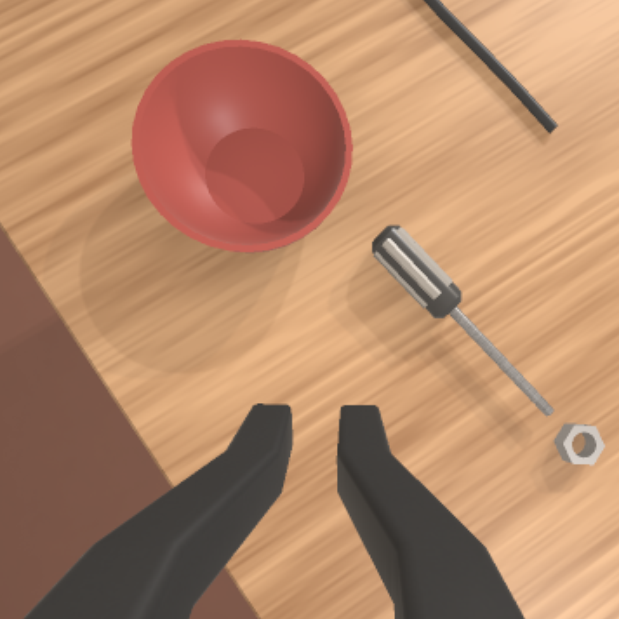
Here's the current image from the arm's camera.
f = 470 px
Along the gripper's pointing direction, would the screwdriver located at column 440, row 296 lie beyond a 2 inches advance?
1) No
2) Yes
2) Yes
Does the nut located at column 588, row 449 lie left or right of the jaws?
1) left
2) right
2) right
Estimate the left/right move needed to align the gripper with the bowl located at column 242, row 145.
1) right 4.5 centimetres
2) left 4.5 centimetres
2) left 4.5 centimetres
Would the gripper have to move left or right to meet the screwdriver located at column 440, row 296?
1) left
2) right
2) right
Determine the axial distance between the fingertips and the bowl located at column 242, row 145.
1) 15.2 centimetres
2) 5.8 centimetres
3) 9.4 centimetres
1) 15.2 centimetres
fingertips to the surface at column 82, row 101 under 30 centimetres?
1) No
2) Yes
2) Yes
